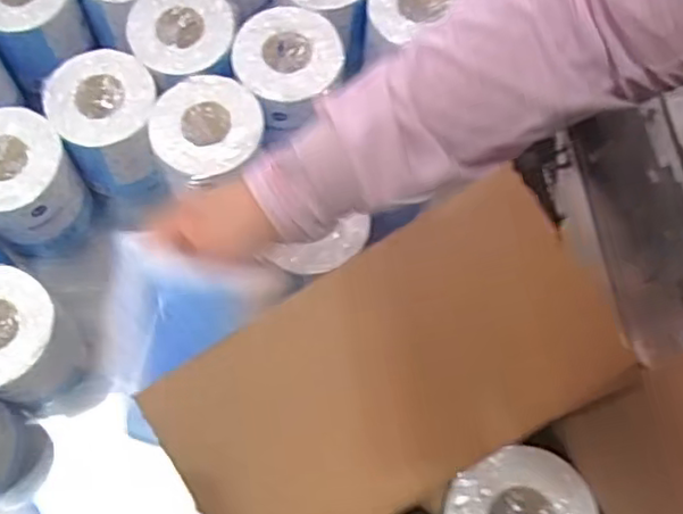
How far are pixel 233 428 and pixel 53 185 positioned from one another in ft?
1.25

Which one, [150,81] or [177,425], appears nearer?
[177,425]

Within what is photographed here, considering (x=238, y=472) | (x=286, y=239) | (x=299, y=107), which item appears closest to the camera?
(x=238, y=472)

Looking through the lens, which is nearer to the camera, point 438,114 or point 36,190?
point 438,114

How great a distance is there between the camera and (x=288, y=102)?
641 millimetres

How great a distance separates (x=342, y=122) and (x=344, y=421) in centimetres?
18.6

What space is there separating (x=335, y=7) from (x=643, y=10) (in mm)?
377

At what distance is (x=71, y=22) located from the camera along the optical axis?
2.226 feet

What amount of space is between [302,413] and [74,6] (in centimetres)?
53.9

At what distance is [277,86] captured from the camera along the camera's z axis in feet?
2.10

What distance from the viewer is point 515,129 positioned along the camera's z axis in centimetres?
41.3

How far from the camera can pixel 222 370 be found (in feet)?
0.97

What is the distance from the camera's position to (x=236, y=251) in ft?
1.47

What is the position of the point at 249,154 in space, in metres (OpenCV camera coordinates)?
(-0.079, -0.087, 0.612)

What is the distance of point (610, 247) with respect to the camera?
0.70 m

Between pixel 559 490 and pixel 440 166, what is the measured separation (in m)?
0.24

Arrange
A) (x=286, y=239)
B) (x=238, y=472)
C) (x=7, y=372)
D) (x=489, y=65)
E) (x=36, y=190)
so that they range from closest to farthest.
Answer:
(x=238, y=472)
(x=489, y=65)
(x=286, y=239)
(x=7, y=372)
(x=36, y=190)

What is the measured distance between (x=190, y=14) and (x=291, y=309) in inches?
17.72

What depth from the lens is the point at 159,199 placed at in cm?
72.7

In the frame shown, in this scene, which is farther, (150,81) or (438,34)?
(150,81)

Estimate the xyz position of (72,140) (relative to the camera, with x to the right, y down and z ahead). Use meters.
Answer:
(-0.234, -0.102, 0.609)

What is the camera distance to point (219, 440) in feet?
0.98

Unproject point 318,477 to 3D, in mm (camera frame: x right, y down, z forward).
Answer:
(-10, 93, 301)
